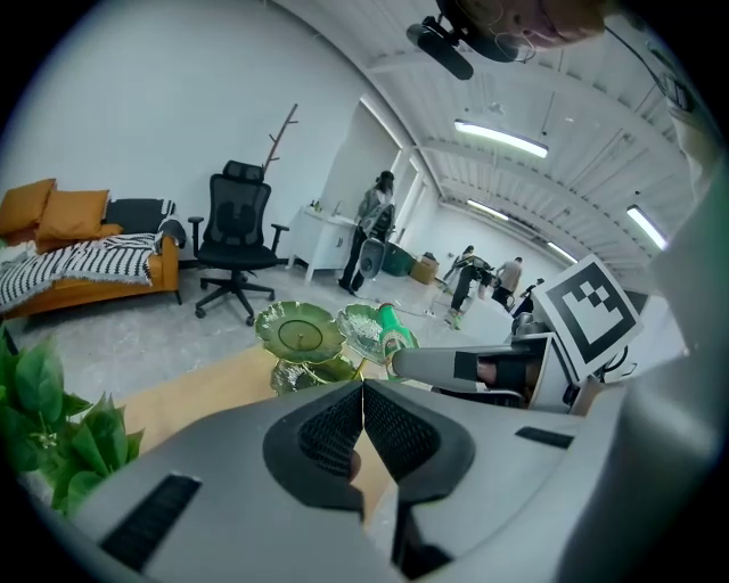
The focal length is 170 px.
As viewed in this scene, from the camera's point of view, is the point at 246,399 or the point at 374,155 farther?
the point at 374,155

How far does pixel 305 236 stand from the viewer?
6.417ft

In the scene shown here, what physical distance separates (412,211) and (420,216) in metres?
0.465

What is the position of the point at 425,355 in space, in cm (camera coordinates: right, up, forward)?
(5.0, -4.9, 12.8)

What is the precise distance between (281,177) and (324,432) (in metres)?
2.158

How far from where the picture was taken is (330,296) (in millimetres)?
1927

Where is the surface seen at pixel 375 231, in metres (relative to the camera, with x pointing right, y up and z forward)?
(0.144, 0.705, 1.879)

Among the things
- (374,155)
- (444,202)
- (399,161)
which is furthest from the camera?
(444,202)

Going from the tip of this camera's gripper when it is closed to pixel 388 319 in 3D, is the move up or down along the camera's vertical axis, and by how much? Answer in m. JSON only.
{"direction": "up", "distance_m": 0.023}

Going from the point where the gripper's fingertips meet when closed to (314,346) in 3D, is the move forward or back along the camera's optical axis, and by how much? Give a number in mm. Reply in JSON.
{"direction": "forward", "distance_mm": 259}

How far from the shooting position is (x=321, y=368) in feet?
1.594

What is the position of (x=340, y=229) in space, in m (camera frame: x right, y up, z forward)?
(-0.271, 0.778, 1.989)

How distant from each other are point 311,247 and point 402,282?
2.252m

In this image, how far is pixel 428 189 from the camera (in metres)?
4.195

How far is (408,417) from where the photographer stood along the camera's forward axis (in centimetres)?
7.0

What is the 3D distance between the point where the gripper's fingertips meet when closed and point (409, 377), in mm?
46

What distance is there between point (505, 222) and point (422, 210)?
245.4 cm

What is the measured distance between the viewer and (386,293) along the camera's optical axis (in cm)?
268.7

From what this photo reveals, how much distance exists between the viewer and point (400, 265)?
3.678 m

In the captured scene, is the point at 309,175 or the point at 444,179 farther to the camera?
the point at 444,179

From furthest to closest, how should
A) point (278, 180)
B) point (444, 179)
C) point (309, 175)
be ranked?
point (444, 179) > point (309, 175) > point (278, 180)

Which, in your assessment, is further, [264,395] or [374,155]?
[374,155]

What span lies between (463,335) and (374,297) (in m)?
1.504

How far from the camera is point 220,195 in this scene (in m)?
1.025

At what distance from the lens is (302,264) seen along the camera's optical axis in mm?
2379

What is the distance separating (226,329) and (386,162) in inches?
131.54

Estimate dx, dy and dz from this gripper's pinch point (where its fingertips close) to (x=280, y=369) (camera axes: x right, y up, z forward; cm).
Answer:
(-22.0, -14.3, 29.2)
